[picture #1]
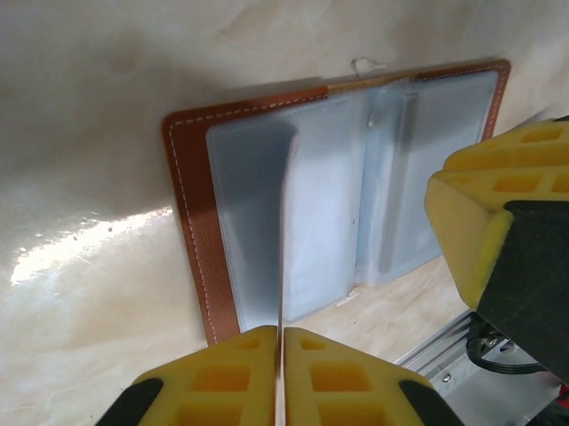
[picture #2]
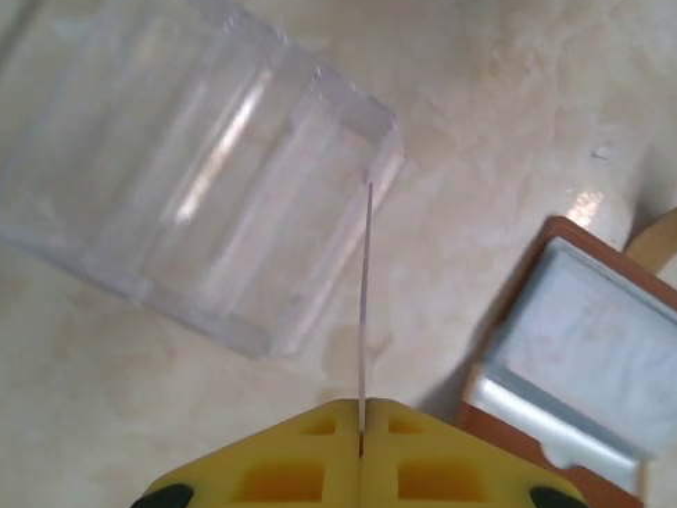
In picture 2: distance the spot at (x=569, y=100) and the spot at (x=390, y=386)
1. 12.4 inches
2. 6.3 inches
2
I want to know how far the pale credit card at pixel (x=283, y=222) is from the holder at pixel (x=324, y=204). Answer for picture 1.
0.8 inches
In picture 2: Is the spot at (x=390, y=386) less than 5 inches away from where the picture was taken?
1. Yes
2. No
2
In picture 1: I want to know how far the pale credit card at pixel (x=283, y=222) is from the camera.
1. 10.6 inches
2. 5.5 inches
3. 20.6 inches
2
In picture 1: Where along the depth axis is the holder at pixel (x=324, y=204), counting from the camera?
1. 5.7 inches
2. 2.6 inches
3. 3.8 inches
1
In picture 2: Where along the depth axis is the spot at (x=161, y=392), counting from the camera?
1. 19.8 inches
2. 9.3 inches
2
